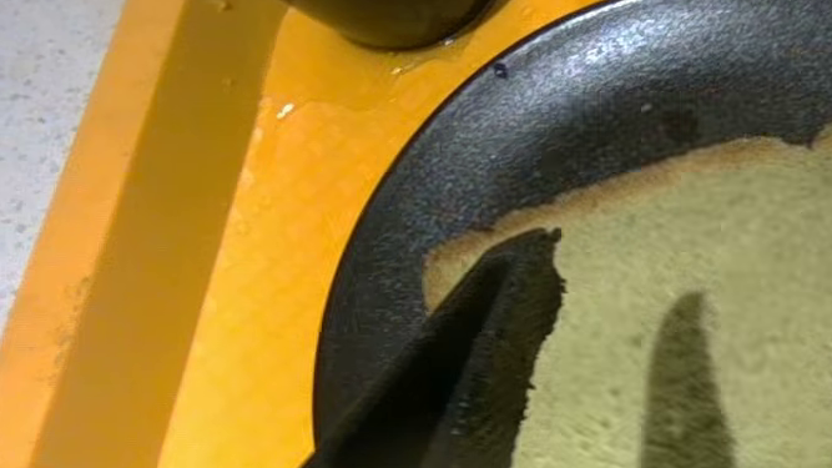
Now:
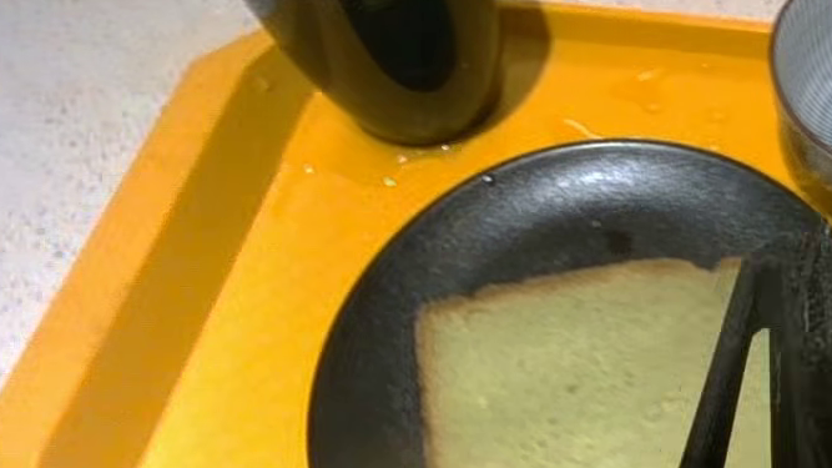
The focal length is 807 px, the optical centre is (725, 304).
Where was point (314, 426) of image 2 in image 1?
[321, 426]
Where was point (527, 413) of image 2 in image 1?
[578, 382]
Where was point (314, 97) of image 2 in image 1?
[287, 12]
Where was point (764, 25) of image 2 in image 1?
out of view
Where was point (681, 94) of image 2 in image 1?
out of view
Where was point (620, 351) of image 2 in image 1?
[696, 278]
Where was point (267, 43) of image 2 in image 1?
out of view
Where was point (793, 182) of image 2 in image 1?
out of view
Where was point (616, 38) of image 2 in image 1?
out of view
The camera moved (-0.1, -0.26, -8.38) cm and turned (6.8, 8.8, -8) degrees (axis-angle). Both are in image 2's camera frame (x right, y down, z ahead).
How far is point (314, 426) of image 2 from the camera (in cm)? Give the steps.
Same point in image 1: (321, 426)
Lens distortion: small
Without the rotation = (321, 426) rotated by (-6.8, -8.8, 8) degrees = (118, 469)
Shift in x = 118 - 314 = -196 px
Pixels from centre = 118 - 725 = -607 px
Depth = (focal length · move right - pixels from centre · move ahead) / shift = (807 · (-0.1) - (-607) · (-8.38)) / (-196) = (-80.7 - 5086.66) / (-196) = -5167.36 / (-196) = 26.4 cm
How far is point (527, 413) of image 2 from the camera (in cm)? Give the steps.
Same point in image 1: (578, 382)
Lens distortion: small
Without the rotation = (578, 382) rotated by (-6.8, -8.8, 8) degrees = (424, 454)
Shift in x = 424 - 527 = -103 px
Pixels from centre = 424 - 725 = -301 px
Depth = (focal length · move right - pixels from centre · move ahead) / shift = (807 · (-0.1) - (-301) · (-8.38)) / (-103) = (-80.7 - 2522.38) / (-103) = -2603.08 / (-103) = 25.3 cm
